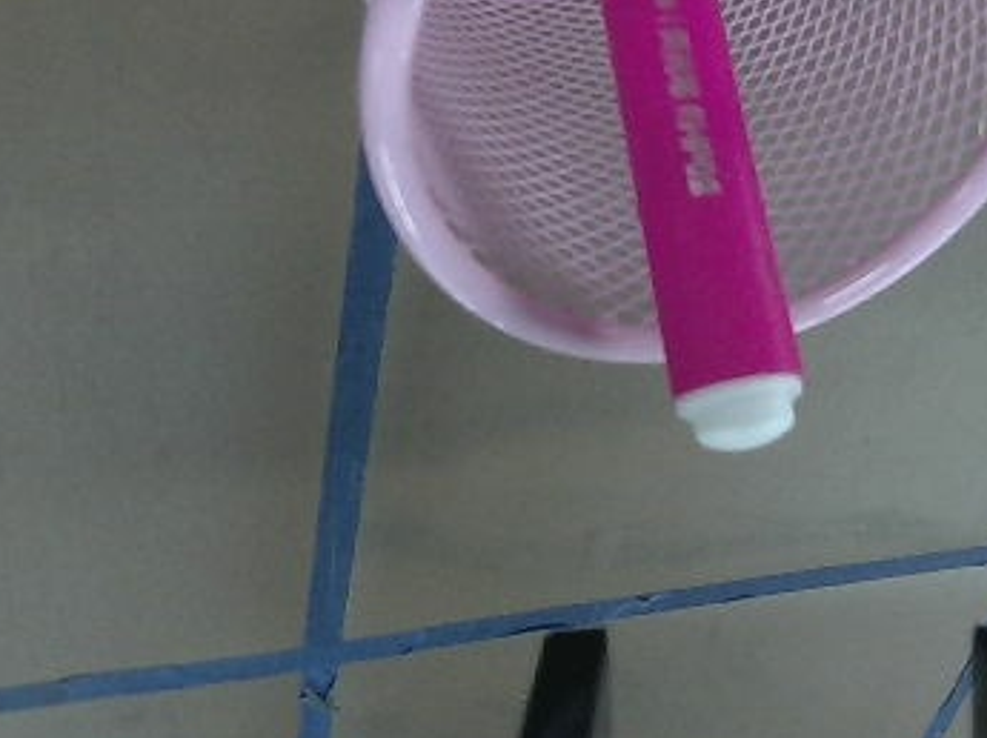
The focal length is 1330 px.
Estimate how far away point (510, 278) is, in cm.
16.8
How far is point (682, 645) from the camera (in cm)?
41.1
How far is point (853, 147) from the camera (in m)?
0.19
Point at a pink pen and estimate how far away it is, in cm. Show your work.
Position in the image: (722, 304)
Endpoints: (624, 122), (738, 97)
Span in the image = sqrt((738 - 624)^2 + (122 - 97)^2) = 117 px
Physical span: about 1.4 cm
Depth = focal length * physical span / span in the image = 1330 * 1.4 / 117 = 15.9 cm
